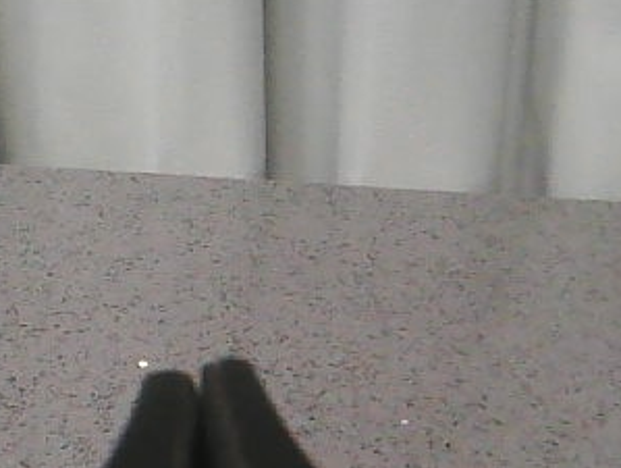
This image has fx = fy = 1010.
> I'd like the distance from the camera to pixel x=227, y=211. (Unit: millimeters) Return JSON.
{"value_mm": 576}
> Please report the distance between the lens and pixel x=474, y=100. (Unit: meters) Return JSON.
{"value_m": 0.590}
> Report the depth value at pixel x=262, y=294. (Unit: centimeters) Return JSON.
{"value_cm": 51.0}
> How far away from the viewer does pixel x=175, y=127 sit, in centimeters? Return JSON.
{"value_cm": 59.2}
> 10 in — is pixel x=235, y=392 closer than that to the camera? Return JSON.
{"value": true}
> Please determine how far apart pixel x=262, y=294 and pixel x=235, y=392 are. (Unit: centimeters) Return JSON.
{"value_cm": 40.5}
